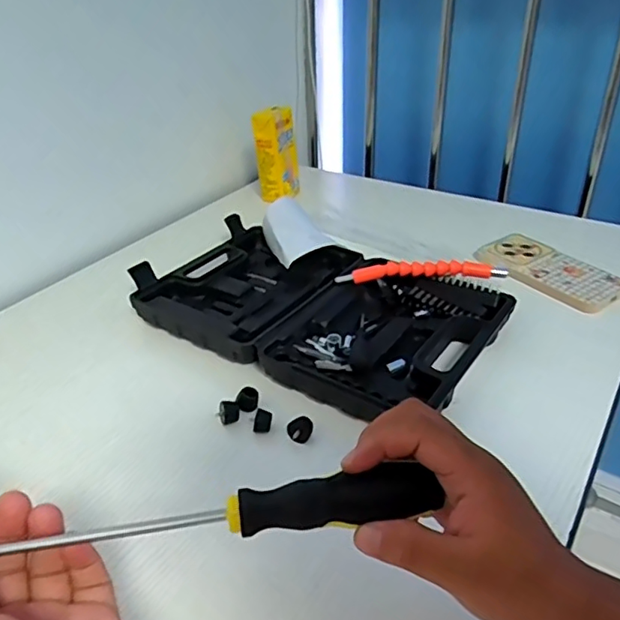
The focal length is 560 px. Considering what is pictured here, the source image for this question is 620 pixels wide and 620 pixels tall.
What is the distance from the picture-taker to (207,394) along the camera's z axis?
50.1 centimetres

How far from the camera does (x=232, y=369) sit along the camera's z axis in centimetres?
52.6

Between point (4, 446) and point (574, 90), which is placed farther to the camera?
point (574, 90)

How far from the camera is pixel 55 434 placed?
473 millimetres

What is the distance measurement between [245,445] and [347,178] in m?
0.67

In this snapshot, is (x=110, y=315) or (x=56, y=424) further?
(x=110, y=315)

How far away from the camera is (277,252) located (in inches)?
26.37

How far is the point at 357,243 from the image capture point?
2.434 ft

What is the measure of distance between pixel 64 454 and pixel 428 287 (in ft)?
1.20

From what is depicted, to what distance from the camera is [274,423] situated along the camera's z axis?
0.46 metres

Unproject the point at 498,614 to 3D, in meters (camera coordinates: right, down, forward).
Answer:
(0.083, 0.133, 0.246)

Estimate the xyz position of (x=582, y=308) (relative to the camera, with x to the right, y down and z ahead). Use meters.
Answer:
(0.285, -0.002, 0.587)

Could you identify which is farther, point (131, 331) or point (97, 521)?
point (131, 331)

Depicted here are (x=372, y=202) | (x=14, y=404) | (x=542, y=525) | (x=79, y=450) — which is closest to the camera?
(x=542, y=525)

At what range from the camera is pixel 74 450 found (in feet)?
1.50

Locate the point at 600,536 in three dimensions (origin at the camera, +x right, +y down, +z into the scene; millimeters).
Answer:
(547, 426, 1056)

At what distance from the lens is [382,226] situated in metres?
1.05

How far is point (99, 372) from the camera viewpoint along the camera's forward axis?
540 millimetres

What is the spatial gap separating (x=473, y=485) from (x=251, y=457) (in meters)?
0.22

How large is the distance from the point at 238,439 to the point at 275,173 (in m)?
0.50

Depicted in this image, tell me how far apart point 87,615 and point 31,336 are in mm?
420

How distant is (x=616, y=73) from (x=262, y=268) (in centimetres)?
62.6

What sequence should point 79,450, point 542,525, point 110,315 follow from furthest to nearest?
point 110,315, point 79,450, point 542,525
